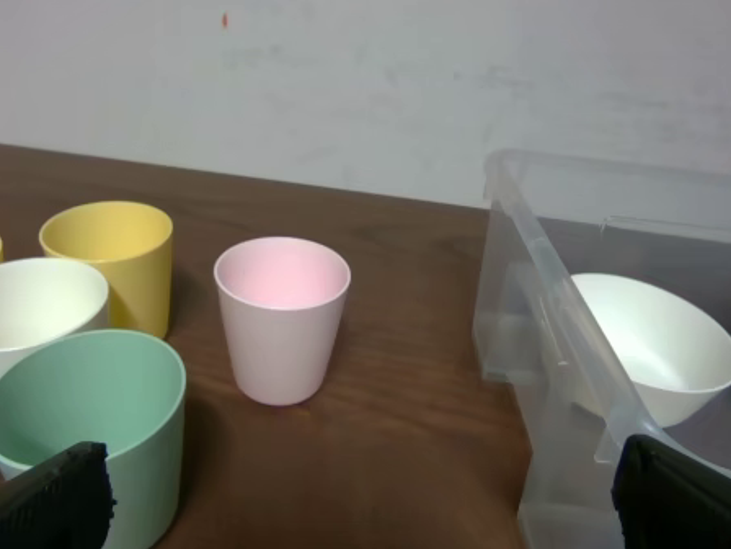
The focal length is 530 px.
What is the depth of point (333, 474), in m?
0.29
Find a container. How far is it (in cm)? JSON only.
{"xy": [702, 234], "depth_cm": 37.7}
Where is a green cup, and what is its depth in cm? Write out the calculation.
Position in the image: (93, 389)
Edge pixels: (29, 356), (177, 497)
Span in pixels = √((177 - 29)² + (497 - 356)²) = 204 px
Real span ≈ 9.1 cm
Distance from the camera = focal length · real span / span in pixels = 530 · 9.1 / 204 = 23.6 cm
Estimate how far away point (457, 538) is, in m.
0.27
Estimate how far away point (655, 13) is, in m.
0.49
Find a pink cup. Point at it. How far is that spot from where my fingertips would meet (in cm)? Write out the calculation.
Where the fingertips would meet: at (347, 466), depth ≈ 9.5 cm
Pink cup: at (281, 275), depth ≈ 34.2 cm
Ahead = object depth - fingertip depth = 34.2 - 9.5 = 24.7 cm
Right of the fingertips ≈ -4.5 cm
Down from the fingertips ≈ -3.6 cm
Straight-line distance = √(ahead² + right² + down²) = √(24.7² + (-4.5)² + (-3.6)²) = 25.4 cm
